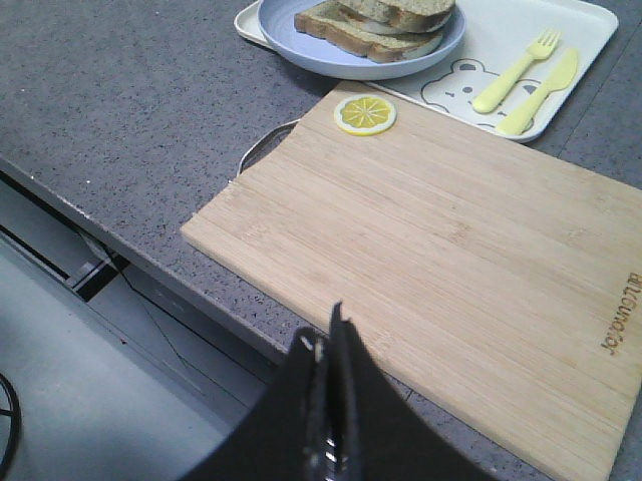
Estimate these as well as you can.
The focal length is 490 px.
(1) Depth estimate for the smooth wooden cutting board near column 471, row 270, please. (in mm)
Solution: 359 mm
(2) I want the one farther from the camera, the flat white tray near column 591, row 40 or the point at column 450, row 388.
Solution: the flat white tray near column 591, row 40
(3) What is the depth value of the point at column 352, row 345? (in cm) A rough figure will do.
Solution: 10 cm
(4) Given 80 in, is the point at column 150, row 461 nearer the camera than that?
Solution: yes
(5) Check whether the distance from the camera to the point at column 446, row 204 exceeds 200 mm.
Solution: yes
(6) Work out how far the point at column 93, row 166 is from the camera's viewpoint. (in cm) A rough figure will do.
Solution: 47 cm
